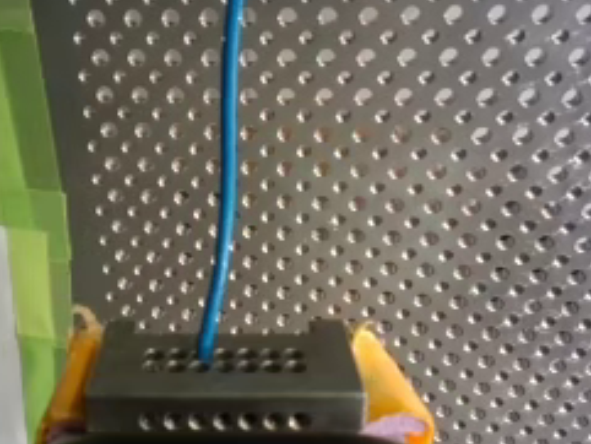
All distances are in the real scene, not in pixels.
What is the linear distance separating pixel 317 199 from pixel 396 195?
43mm

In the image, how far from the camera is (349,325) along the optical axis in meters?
0.456

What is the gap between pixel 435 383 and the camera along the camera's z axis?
1.536 feet

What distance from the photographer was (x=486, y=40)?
37.7 centimetres

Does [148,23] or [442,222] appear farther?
[442,222]

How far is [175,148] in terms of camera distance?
0.411 metres

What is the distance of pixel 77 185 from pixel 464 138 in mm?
218

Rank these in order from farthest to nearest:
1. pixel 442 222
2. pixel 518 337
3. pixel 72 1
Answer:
pixel 518 337 > pixel 442 222 > pixel 72 1

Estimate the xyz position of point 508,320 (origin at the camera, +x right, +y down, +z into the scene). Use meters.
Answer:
(0.123, 0.057, 0.445)

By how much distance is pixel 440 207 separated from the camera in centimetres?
41.7

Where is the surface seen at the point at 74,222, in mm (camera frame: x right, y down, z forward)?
(-133, 0, 436)

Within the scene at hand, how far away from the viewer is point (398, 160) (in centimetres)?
40.6

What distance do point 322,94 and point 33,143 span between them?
0.167m

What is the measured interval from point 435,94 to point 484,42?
3.3cm

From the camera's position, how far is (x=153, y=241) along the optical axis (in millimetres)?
438

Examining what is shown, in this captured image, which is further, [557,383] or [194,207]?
[557,383]

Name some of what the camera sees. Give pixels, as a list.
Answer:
- cable (229, 150)
- connector (224, 376)

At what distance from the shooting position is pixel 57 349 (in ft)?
1.569
